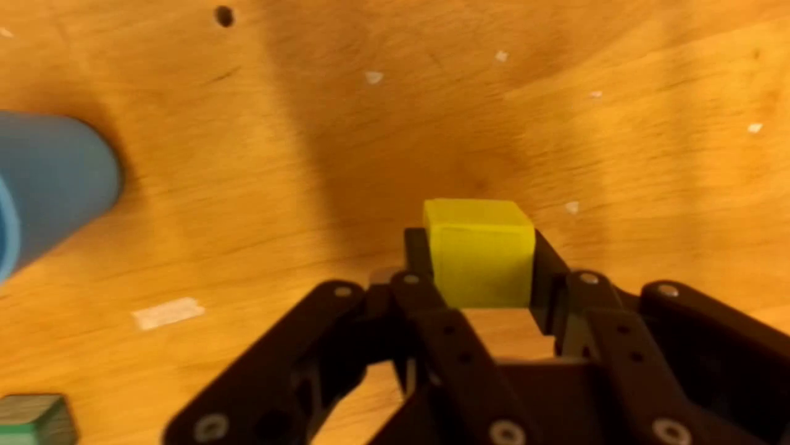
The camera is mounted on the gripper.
the yellow block seen at (x=484, y=266) width estimate: 3.4 centimetres.
the yellow block seen at (x=484, y=266) camera range: 15.0 centimetres.
the green block seen at (x=37, y=419) distance from viewpoint: 27.1 centimetres.
